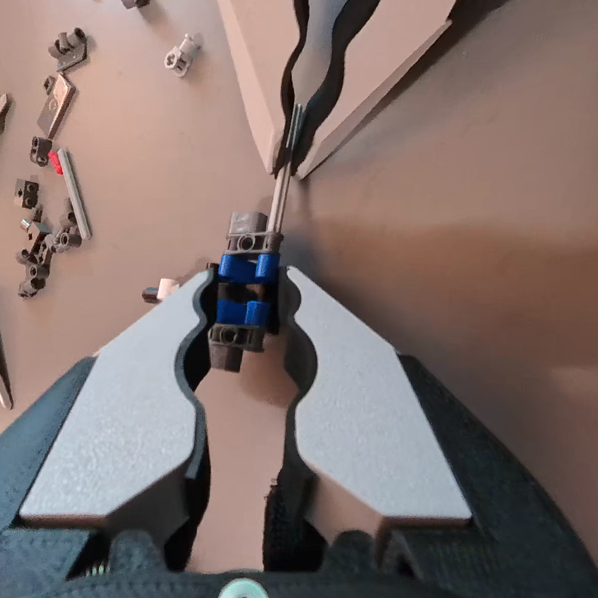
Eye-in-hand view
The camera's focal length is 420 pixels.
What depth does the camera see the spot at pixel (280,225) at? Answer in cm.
The depth is 15.0cm.
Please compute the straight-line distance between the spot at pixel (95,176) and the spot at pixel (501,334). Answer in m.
~0.201m
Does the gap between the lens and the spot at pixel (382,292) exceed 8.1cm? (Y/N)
Y.
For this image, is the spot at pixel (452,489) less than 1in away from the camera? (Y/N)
N.
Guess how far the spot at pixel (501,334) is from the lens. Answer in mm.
It's 132mm away.
